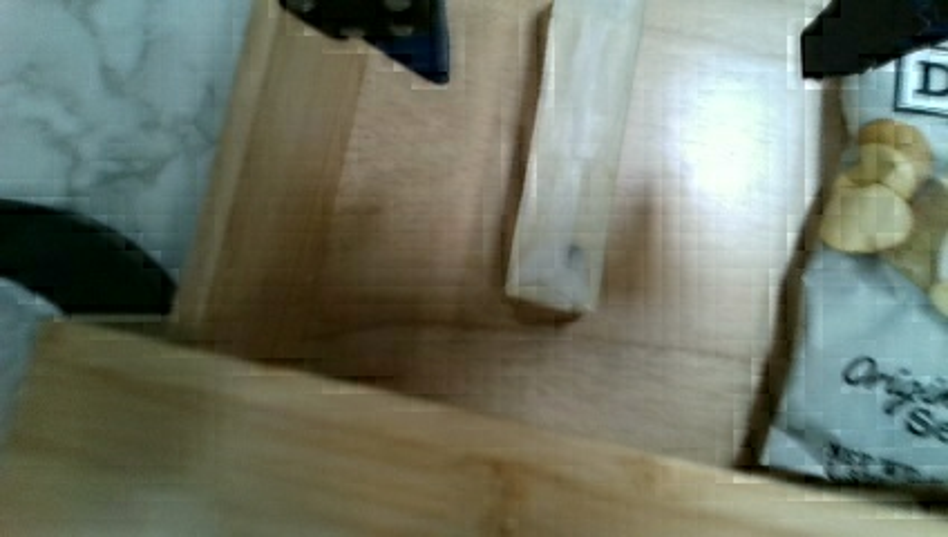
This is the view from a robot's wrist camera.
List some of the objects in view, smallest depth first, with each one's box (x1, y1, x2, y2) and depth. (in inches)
wooden block: [0, 322, 948, 537]; 6.3 in
snack bag: [762, 47, 948, 486]; 8.6 in
wooden block: [508, 0, 644, 313]; 8.9 in
wooden tray: [179, 0, 841, 465]; 10.4 in
black round pan: [0, 199, 174, 315]; 11.0 in

